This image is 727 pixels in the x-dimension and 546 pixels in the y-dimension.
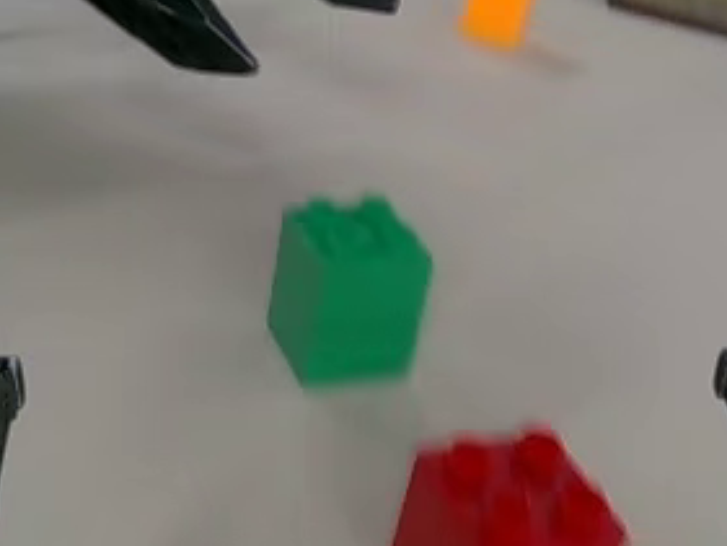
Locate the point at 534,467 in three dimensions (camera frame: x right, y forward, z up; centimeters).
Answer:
(3.3, 20.0, -3.8)

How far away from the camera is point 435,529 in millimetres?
198

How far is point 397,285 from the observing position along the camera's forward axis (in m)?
0.27

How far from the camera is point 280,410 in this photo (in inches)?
10.59

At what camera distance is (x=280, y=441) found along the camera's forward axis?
0.26 m

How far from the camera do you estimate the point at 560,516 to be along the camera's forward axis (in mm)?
193

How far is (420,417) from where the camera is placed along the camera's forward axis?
275 mm

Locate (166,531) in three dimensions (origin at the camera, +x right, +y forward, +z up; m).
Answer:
(-0.044, 0.224, -0.057)

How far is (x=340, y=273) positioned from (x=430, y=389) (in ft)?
0.16

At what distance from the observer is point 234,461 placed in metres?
0.25

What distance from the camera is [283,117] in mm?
438

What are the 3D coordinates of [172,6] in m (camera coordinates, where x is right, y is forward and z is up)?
(-0.064, 0.344, 0.089)

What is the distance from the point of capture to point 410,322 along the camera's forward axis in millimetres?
279
